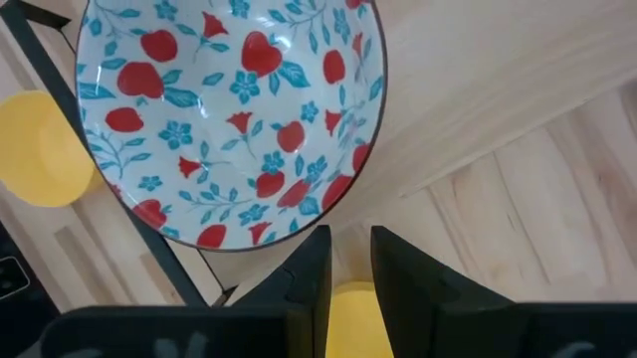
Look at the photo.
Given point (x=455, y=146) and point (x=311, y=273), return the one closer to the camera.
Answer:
point (x=311, y=273)
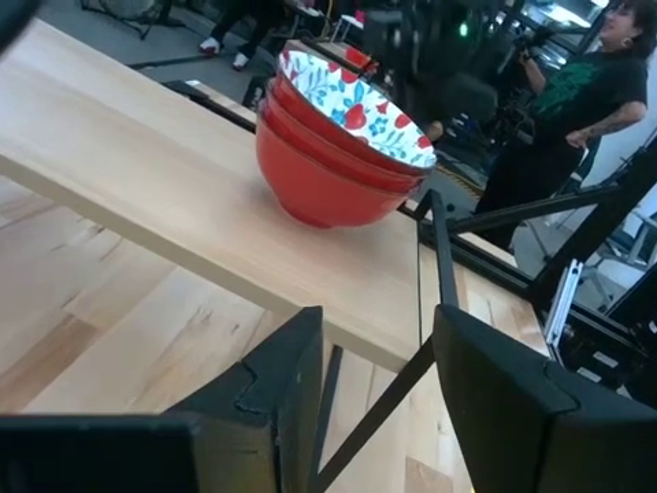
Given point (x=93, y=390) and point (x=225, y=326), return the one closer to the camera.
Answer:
point (x=93, y=390)
